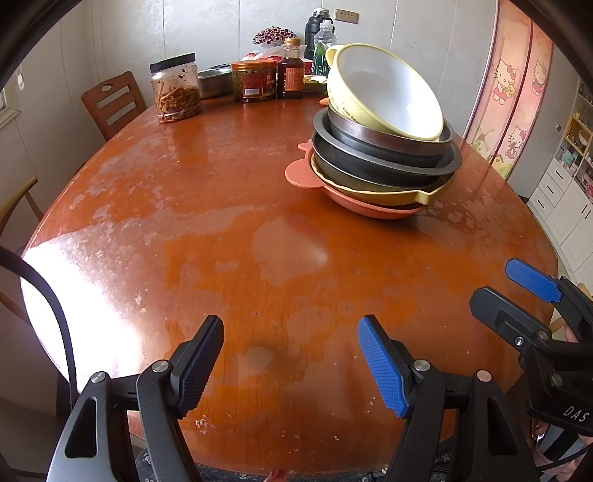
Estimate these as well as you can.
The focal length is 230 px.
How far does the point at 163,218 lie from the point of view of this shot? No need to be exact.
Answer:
19 cm.
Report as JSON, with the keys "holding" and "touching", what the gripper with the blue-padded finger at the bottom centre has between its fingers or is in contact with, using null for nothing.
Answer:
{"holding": null, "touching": null}
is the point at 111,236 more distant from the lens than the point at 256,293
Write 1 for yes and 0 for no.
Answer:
1
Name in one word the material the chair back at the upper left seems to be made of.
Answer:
Wood
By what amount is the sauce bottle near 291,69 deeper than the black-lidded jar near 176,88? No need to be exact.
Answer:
8 cm.
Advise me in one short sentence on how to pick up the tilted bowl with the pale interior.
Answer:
Grip it firmly by its rim and lift it slowly so the stack beneath doesn't shift.
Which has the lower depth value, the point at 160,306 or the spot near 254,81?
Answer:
The point at 160,306.
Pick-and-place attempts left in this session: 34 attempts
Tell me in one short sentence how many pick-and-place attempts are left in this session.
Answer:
There are 34 attempts left in this session.
